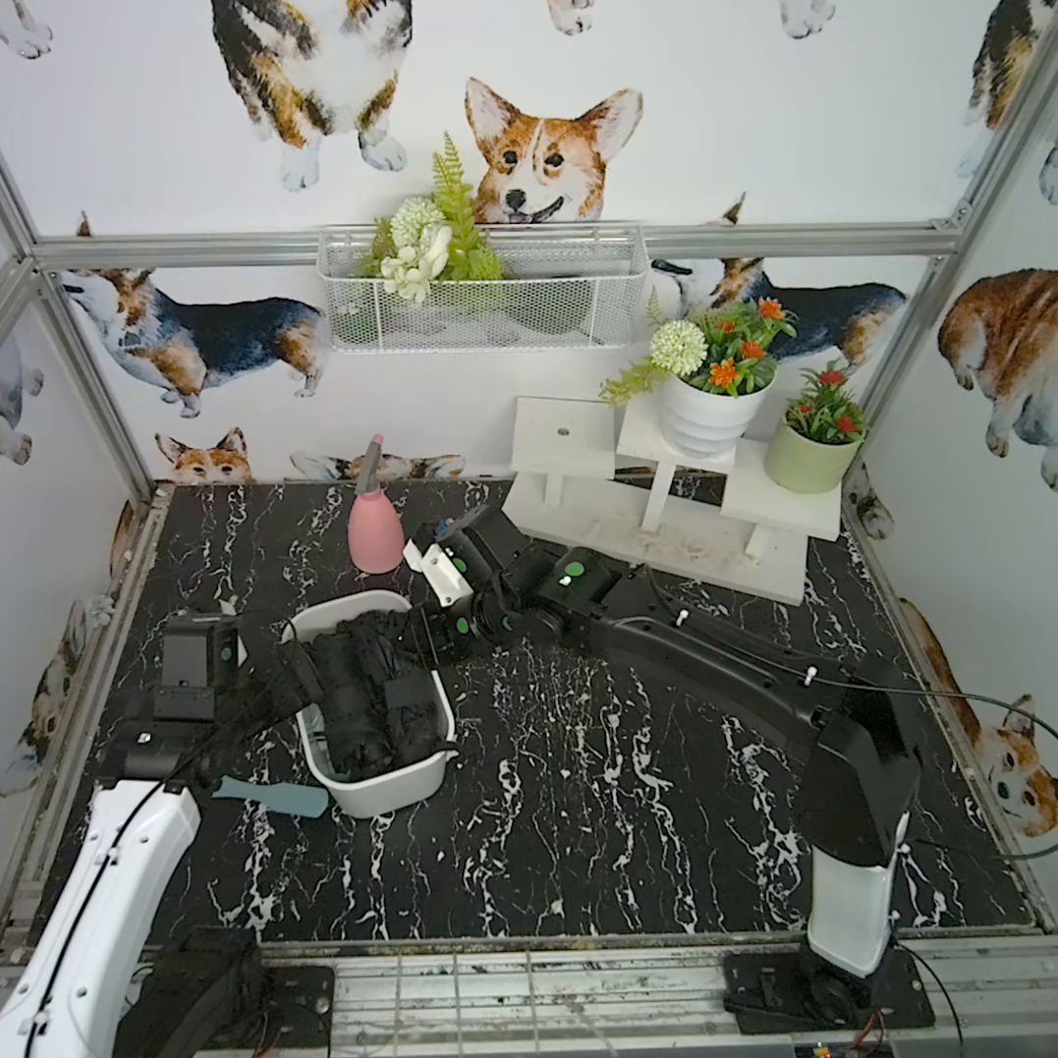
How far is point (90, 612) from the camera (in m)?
1.102
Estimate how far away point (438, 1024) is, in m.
0.744
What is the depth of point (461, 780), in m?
0.916
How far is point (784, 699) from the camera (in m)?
0.500
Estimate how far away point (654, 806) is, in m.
0.890
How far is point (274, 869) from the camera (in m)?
0.845
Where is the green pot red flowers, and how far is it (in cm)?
(812, 444), 94.2 cm
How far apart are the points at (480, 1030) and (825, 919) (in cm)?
35.7
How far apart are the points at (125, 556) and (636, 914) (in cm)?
93.3
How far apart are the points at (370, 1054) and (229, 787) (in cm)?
33.7
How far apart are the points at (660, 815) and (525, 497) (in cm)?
53.3
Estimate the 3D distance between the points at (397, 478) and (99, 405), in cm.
47.6
